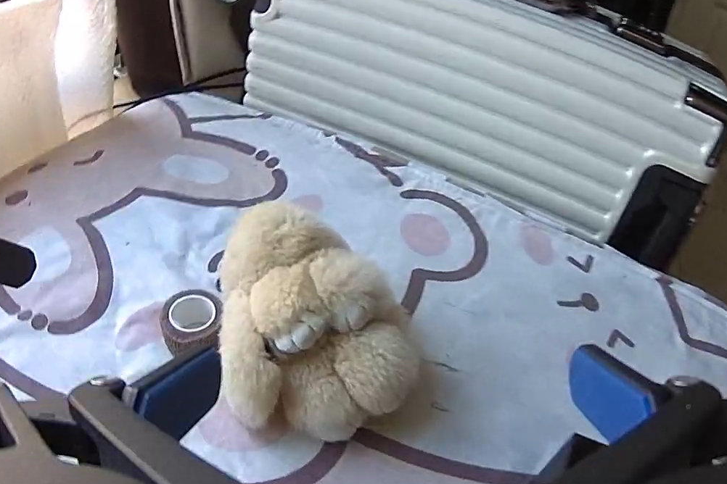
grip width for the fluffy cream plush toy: 4.1 in
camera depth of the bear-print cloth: 15.7 in
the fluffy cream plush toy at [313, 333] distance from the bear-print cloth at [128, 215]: 8.8 in
